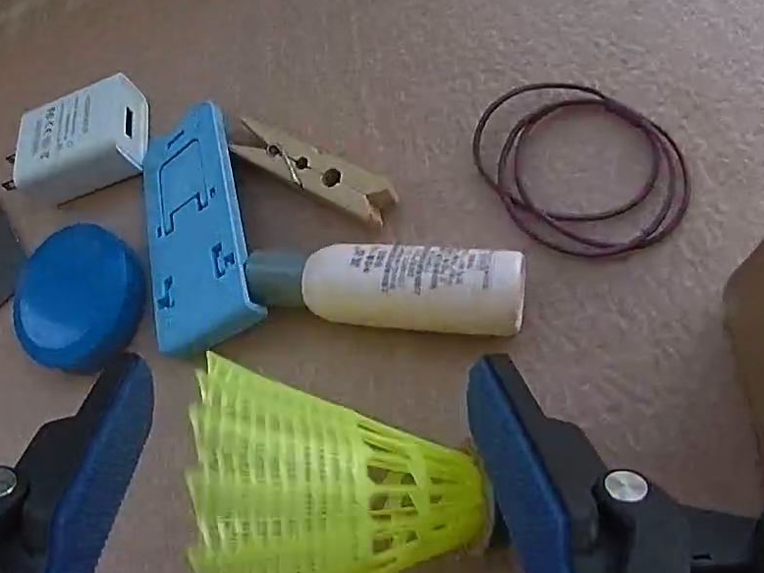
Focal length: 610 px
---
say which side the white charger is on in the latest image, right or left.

Left.

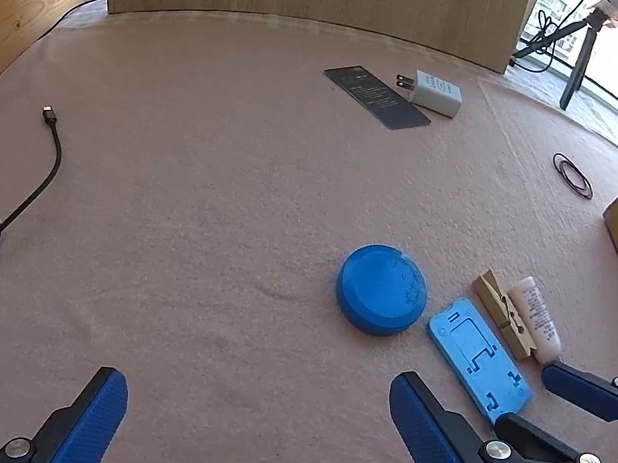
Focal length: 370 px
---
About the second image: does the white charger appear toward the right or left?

Right.

